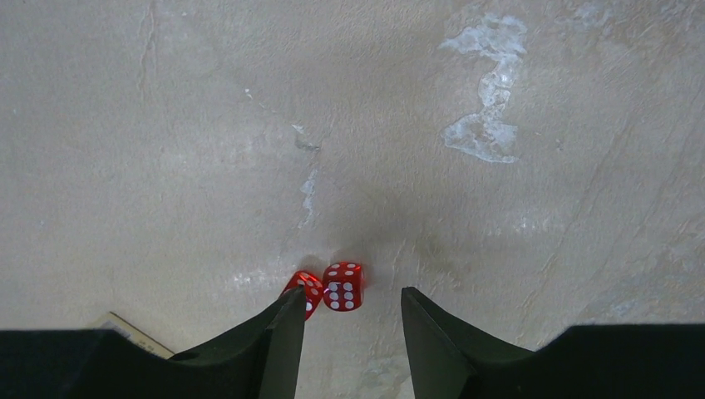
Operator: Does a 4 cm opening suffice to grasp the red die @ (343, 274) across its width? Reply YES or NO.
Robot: YES
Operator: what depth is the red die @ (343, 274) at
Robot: 16.7 cm
